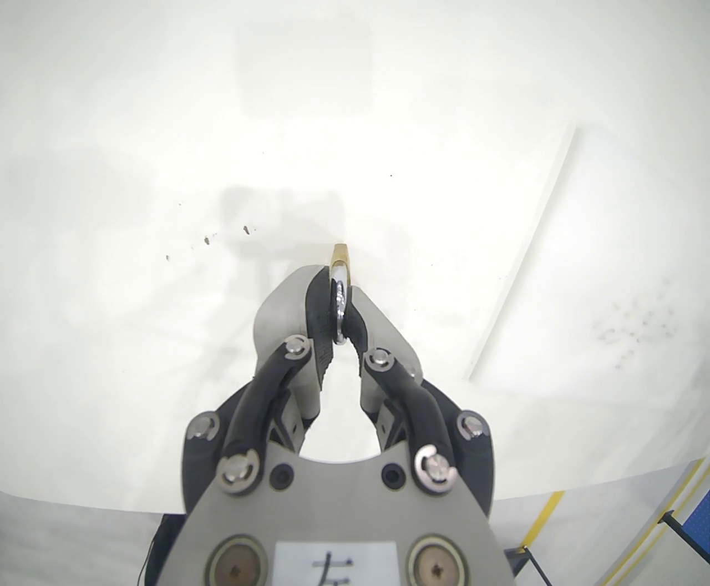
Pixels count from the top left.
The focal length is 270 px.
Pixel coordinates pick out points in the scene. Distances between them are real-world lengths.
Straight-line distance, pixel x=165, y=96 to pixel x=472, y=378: 27.7 centimeters.
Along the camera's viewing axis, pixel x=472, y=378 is 21.7 centimeters out.
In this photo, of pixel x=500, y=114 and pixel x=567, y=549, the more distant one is pixel x=567, y=549.
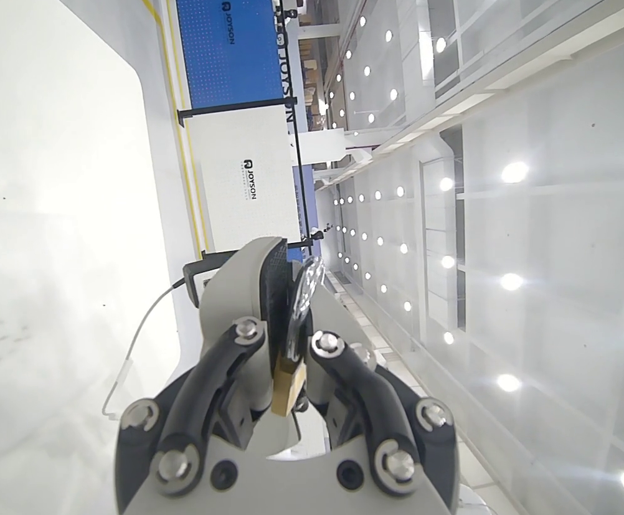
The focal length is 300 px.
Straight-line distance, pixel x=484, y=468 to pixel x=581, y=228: 408.4 centimeters.
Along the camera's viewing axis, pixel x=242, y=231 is 301.1 centimeters out.
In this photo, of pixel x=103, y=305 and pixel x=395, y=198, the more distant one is pixel x=395, y=198.
